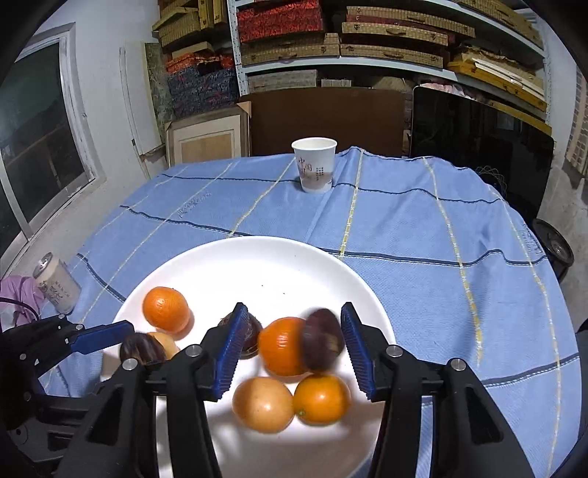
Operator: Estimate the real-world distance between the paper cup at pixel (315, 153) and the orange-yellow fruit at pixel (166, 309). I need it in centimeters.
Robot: 28.7 cm
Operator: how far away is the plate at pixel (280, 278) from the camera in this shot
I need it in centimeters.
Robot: 22.8 cm
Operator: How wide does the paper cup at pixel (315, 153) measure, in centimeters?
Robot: 5.9 cm
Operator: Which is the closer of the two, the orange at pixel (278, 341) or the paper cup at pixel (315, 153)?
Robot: The orange
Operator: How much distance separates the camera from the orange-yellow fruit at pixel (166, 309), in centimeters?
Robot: 16.7 cm
